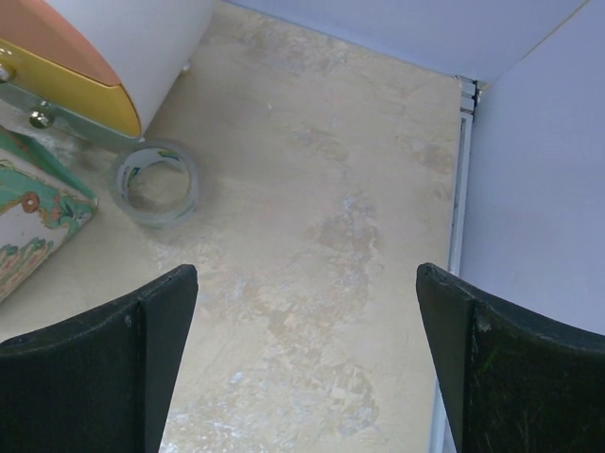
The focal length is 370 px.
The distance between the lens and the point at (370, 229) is 19.8 inches.
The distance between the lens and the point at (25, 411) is 2.4 inches.
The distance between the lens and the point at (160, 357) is 4.4 inches.
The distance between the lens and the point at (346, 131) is 20.8 inches.
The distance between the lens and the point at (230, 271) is 17.8 inches.
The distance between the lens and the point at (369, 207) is 20.1 inches.
